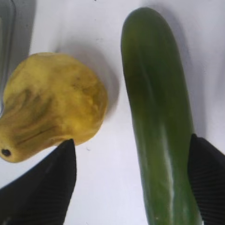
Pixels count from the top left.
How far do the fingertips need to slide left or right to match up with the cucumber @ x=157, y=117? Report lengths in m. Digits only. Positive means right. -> 0.016
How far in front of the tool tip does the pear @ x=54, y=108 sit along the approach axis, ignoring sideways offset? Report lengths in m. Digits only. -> 0.033
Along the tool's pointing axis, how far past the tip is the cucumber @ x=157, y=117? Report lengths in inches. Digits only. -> 1.1
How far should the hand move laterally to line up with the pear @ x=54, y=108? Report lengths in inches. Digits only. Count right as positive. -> -1.9
